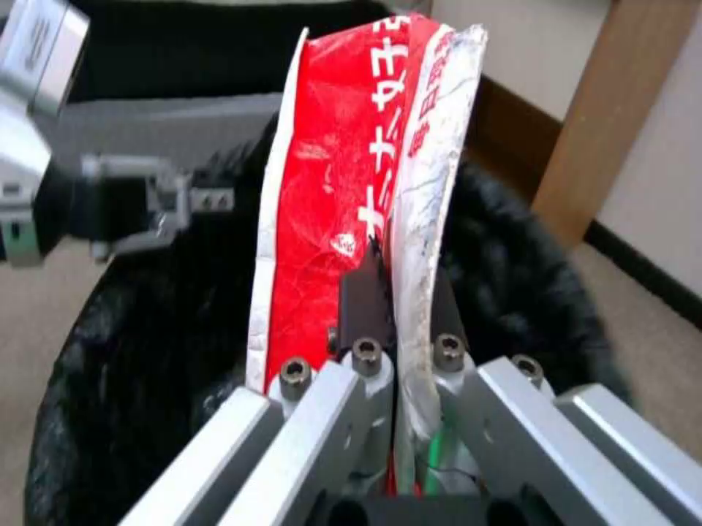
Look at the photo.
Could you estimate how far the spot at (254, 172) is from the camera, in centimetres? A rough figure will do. roughly 26 cm
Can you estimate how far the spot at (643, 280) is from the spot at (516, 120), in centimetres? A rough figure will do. roughly 44 cm
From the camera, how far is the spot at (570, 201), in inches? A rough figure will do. roughly 30 in
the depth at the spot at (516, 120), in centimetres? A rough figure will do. roughly 102 cm
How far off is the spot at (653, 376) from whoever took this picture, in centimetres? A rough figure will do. roughly 67 cm
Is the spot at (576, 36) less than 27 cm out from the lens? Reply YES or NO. NO
